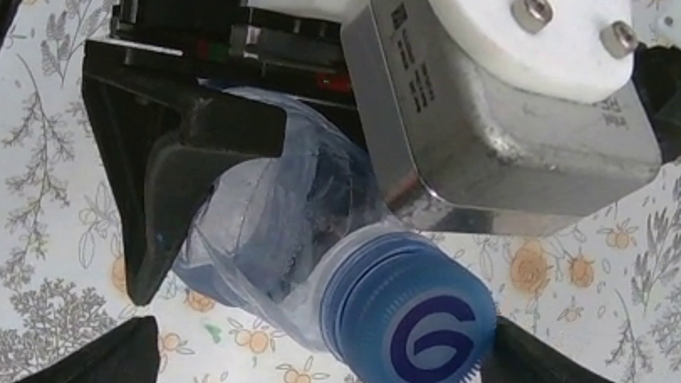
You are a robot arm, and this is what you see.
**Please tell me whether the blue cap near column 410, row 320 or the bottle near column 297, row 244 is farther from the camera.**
I think the bottle.

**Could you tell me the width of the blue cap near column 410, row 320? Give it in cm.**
Roughly 3.5 centimeters.

